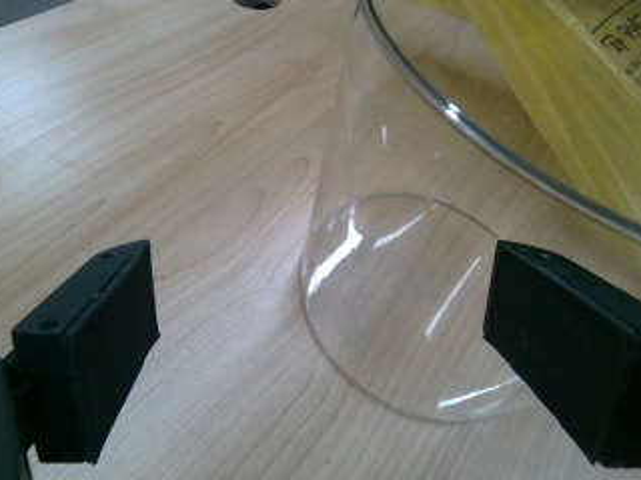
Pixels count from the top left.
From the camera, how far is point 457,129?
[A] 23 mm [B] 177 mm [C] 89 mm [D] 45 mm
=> [C] 89 mm
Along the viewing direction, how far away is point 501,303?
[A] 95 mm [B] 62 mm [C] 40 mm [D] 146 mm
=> [A] 95 mm
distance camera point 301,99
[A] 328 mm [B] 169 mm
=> [A] 328 mm
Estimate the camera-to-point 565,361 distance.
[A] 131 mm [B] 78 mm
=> [B] 78 mm
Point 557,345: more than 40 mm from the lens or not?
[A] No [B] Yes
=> [B] Yes
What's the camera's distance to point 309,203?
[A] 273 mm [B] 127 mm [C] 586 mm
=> [A] 273 mm
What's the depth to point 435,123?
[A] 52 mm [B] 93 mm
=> [B] 93 mm
